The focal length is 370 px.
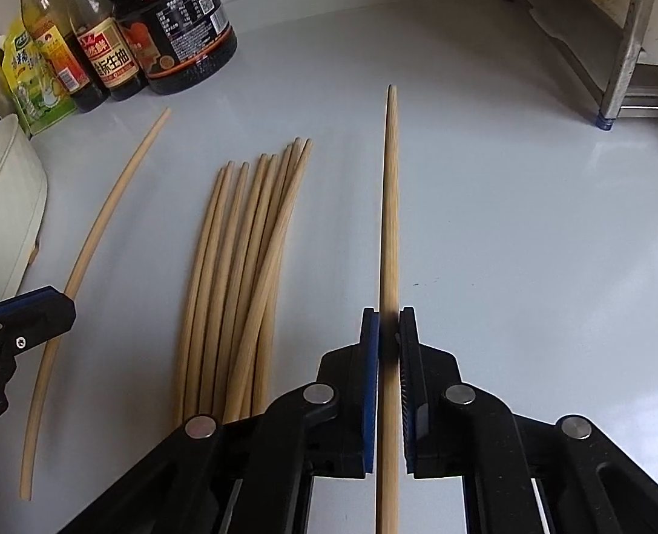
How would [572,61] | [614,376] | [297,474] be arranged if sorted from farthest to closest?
[572,61] > [614,376] > [297,474]

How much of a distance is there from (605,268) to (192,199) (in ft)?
0.814

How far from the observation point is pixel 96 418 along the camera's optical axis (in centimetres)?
17.8

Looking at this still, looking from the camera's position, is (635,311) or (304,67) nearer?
(635,311)

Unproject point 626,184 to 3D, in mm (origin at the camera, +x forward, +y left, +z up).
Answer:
(162, -173, 46)

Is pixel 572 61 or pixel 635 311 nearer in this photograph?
pixel 635 311

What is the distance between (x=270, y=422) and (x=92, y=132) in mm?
405

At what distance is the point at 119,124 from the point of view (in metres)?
0.319

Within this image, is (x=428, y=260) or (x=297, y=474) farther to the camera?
(x=428, y=260)

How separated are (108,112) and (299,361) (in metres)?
0.366

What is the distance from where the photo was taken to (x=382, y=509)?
0.320 feet

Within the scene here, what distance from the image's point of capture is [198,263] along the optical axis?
20.3 centimetres

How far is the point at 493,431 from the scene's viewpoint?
0.062m

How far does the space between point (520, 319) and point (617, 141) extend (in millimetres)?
146

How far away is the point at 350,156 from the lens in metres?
0.218

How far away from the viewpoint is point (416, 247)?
180 millimetres

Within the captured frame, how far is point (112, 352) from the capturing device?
0.642 ft

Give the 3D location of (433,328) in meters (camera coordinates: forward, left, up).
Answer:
(0.160, -0.046, -0.028)

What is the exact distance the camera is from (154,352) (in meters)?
0.189

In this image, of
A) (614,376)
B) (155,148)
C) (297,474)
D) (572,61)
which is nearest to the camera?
(297,474)

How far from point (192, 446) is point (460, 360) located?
0.394ft

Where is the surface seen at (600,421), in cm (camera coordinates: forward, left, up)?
(11.9, -11.3, -7.1)

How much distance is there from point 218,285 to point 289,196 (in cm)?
6.2
